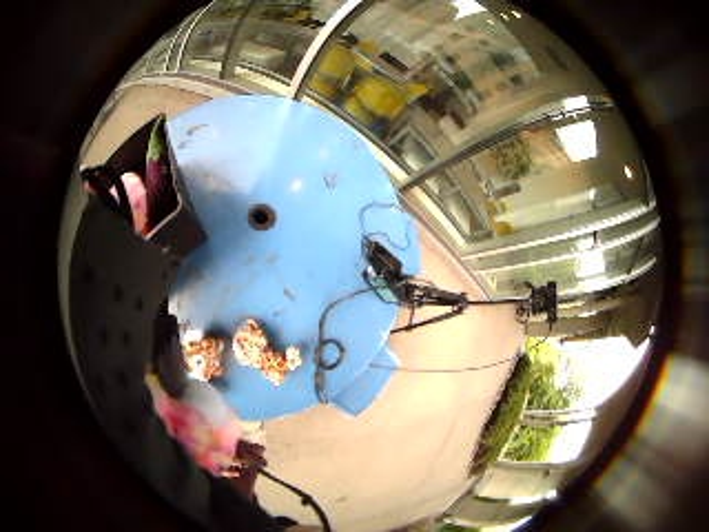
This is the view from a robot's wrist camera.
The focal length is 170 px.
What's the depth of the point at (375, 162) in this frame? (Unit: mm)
The depth is 622 millimetres.
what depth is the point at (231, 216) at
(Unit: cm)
Maybe 35.2 centimetres.
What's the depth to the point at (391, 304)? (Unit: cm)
About 53.3 centimetres from the camera.
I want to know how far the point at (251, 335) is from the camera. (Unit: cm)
Somewhere near 30.9 centimetres.
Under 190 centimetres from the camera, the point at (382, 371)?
yep
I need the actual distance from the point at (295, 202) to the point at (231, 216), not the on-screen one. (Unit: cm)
17.7 centimetres
